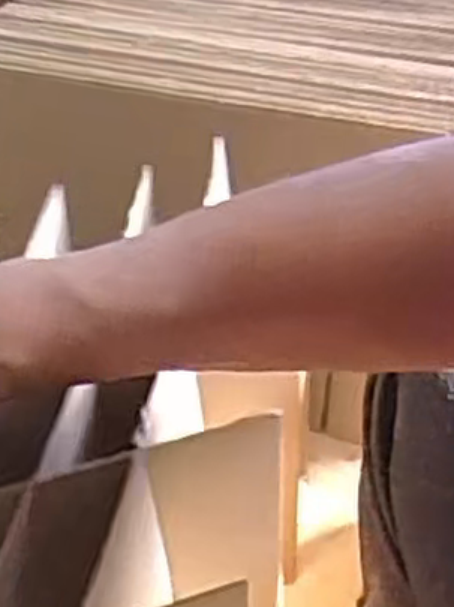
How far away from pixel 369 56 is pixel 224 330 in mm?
394

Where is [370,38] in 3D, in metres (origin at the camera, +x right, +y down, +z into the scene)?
(0.100, -0.183, 0.694)

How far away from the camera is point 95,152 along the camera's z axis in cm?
69.7

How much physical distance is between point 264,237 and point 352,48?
0.40 m

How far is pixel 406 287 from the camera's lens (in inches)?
12.89

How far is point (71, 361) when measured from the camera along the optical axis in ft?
1.09

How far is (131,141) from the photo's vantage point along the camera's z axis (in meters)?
0.68

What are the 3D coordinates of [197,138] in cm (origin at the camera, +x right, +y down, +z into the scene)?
(-1.9, -10.7, 64.6)

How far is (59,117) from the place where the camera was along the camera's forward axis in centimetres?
68.3

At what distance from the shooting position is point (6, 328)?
323 mm

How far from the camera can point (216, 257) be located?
1.075 feet

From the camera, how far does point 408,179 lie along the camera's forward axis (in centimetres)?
32.7

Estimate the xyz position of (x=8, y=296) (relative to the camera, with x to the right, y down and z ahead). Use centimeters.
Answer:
(-7.2, -0.2, 32.9)

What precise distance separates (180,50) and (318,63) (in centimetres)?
9.8

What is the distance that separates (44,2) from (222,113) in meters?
0.22

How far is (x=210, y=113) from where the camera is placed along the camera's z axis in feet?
2.08

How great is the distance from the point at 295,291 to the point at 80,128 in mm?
398

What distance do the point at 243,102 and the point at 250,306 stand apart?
0.33 m
